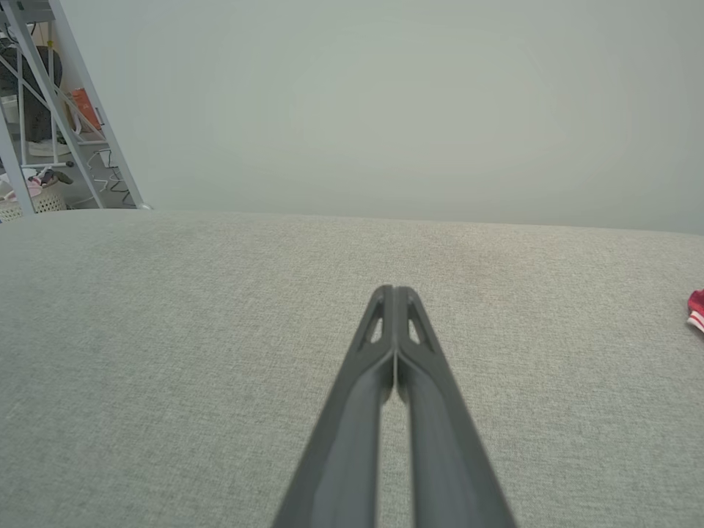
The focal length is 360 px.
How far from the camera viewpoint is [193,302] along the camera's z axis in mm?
330

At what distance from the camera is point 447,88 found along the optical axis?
53.2 cm

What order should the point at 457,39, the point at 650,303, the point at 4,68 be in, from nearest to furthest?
the point at 650,303 → the point at 457,39 → the point at 4,68

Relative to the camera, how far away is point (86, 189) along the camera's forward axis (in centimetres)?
171.2

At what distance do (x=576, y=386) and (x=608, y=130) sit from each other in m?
0.46

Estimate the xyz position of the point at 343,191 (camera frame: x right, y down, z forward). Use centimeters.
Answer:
(-1.6, -13.8, 68.9)

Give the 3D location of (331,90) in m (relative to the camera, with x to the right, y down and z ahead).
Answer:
(-0.034, -0.283, 0.589)

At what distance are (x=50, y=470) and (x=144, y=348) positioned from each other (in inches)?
3.64

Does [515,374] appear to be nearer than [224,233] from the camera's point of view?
Yes

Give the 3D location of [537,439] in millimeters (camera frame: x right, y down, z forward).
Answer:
(107, 102, 199)

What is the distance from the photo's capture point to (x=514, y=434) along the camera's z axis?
0.20 meters

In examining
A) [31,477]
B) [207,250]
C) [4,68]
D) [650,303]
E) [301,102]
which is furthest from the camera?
[4,68]

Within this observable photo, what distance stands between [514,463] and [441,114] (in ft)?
1.66

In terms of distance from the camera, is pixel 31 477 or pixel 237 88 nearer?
pixel 31 477

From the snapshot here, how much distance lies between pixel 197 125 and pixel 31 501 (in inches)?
25.58

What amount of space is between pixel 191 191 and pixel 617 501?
33.23 inches

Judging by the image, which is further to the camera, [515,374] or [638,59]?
[638,59]

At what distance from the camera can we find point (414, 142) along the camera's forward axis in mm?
594

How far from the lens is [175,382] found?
0.26 metres

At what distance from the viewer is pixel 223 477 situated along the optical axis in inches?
8.03

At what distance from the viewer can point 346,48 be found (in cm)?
54.5

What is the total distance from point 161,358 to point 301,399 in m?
0.12

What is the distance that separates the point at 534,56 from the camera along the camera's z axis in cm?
47.5
